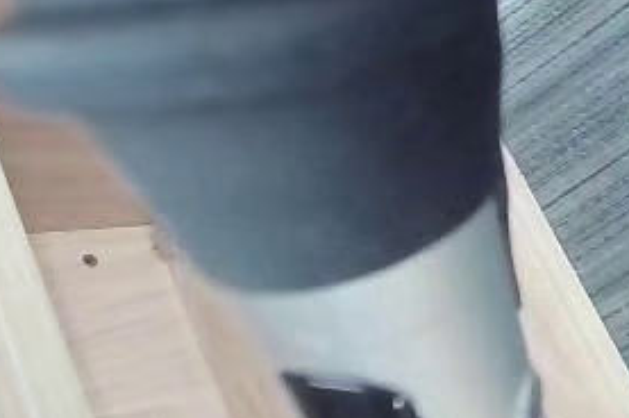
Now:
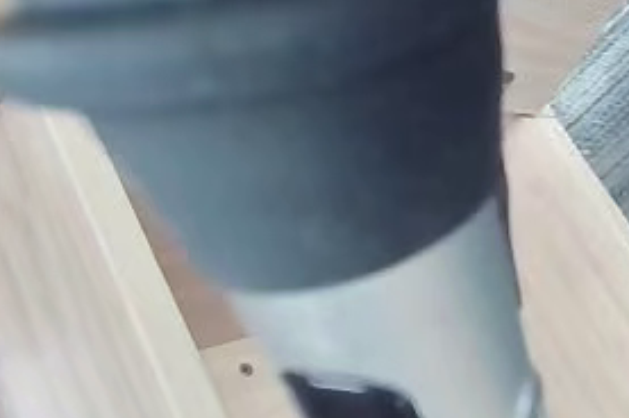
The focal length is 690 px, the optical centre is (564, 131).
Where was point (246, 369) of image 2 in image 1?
[89, 260]
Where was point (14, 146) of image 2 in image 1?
out of view
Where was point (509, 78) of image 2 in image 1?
out of view
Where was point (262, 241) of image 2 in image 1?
on the gripper
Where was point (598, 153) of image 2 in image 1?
hidden
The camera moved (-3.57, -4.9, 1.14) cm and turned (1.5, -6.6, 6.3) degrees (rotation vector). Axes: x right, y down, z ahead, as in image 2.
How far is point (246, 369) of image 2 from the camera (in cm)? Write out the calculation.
Match in image 1: (89, 260)
Lens distortion: small
Without the rotation = (89, 260) rotated by (-1.5, 6.6, -6.3) degrees = (212, 314)
Shift in y = 314 − 369 = -55 px
Pixels from centre = 314 − 131 = 183 px
Depth = (focal length × move down − pixels from centre × move ahead) ÷ shift = (690 × (-4.9) − 183 × 1.14) ÷ (-55) = (-3381 − 208.62) ÷ (-55) = -3589.62 ÷ (-55) = 65.3 cm
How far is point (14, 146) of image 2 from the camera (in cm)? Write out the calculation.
Match in image 1: out of view, so can't triangulate
Depth by eye ≈ 28.2 cm
